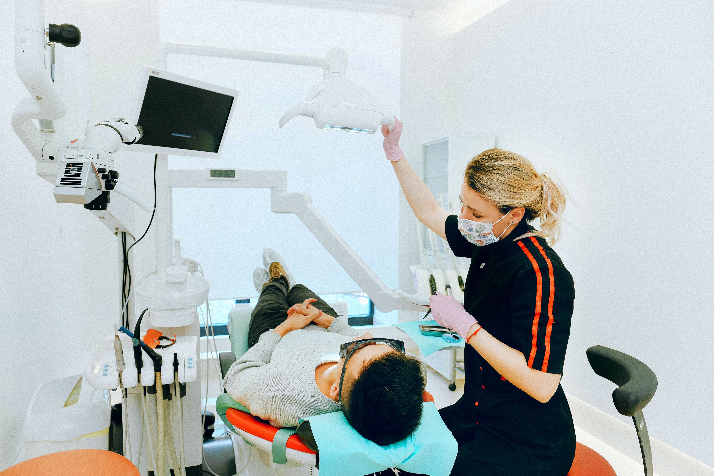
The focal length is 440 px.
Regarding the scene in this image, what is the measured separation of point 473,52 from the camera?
353 centimetres

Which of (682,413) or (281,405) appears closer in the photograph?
(281,405)

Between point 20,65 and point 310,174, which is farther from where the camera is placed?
point 310,174

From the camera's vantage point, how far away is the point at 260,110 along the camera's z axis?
10.8 ft

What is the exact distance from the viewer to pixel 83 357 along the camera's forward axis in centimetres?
274

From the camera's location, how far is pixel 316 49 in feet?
11.4

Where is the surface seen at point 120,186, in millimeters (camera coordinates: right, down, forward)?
(-741, -162, 1377)

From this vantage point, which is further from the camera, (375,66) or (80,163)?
(375,66)

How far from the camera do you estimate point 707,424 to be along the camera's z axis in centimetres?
189

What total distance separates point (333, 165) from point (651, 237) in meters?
2.19

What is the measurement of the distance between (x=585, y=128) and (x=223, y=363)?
229 centimetres

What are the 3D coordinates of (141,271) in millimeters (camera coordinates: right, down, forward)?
(-1549, 240, 3148)

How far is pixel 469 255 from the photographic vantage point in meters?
1.52

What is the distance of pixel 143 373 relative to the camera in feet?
4.14

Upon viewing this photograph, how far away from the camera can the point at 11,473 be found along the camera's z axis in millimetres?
1058

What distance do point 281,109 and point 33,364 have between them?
228 cm

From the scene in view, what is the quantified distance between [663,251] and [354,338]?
5.24 ft

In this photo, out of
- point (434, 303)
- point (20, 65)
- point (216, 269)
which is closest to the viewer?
point (20, 65)

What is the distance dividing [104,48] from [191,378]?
2727mm

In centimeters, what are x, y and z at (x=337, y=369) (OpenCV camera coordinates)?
(-6, 38, 128)

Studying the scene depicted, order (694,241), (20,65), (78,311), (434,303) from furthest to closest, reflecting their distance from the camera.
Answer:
(78,311) > (694,241) > (434,303) > (20,65)

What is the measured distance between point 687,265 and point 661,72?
36.1 inches

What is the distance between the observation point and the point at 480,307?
1.32 metres
